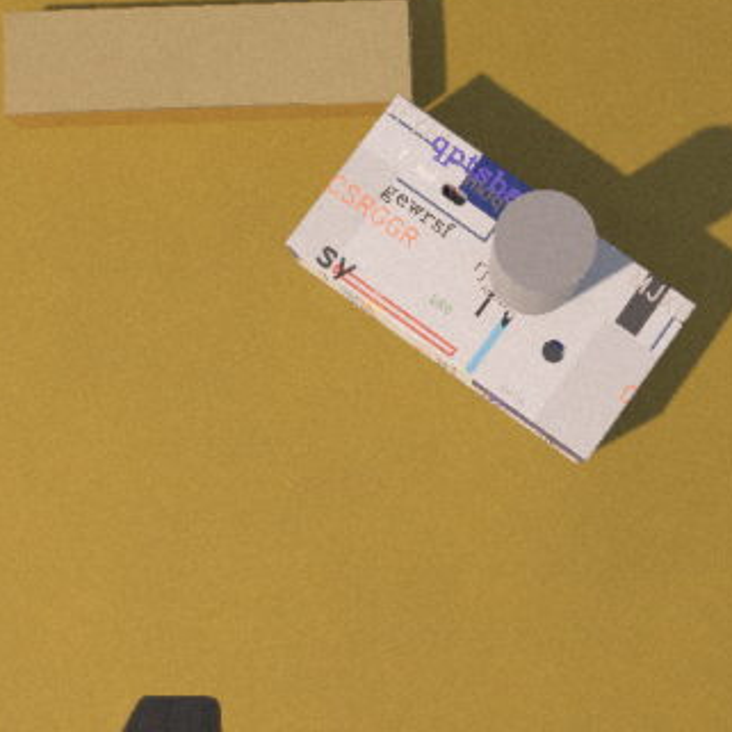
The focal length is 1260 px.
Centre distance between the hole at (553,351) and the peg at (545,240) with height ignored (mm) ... 30 mm
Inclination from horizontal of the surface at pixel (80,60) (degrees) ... 0 degrees
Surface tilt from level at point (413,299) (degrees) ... 0 degrees
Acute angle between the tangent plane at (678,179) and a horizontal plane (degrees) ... 0 degrees
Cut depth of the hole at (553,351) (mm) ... 13 mm
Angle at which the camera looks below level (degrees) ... 84 degrees
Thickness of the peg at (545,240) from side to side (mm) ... 33 mm
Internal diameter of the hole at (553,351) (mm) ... 9 mm
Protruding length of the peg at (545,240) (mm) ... 57 mm
